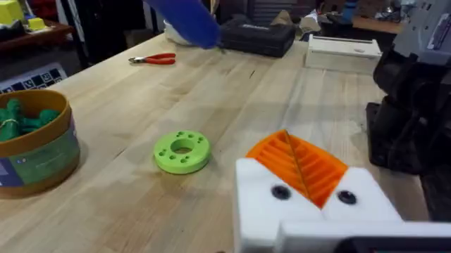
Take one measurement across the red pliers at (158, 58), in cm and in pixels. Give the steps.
True size ≈ 12.8 cm
Edges: (130, 58), (174, 58)
Size in pixels = 174 − 130 = 44 px
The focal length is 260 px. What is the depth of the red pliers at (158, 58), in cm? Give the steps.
Distance = focal length × true size ÷ size in pixels = 260 × 12.8 ÷ 44 = 75.6 cm
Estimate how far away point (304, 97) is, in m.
0.59
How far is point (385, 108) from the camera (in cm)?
42.6
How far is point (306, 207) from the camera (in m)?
0.10
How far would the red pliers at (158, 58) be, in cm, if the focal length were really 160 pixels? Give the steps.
Distance = focal length × true size ÷ size in pixels = 160 × 12.8 ÷ 44 = 46.5 cm
